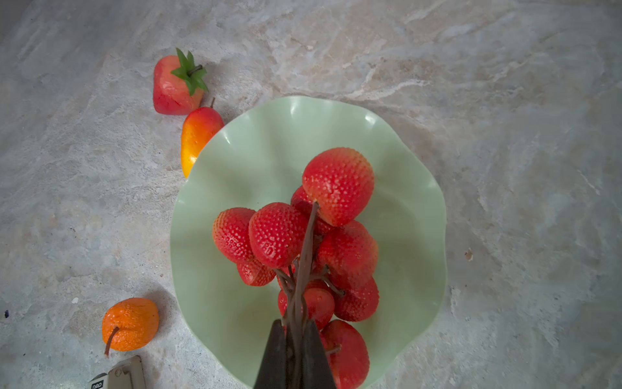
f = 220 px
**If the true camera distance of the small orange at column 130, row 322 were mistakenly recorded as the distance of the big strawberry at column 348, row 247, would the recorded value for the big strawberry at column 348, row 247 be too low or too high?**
too high

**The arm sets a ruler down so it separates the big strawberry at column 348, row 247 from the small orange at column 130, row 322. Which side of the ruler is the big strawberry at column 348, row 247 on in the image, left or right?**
right

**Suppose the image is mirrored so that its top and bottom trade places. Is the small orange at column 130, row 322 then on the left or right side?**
left

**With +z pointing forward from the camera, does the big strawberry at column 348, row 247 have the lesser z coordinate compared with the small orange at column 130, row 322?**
yes

